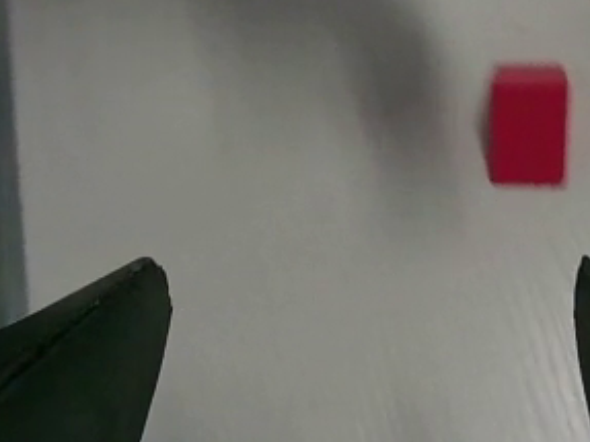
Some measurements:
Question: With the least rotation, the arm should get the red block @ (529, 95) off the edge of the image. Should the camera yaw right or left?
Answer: left

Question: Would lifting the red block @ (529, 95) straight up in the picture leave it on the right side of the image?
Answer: yes

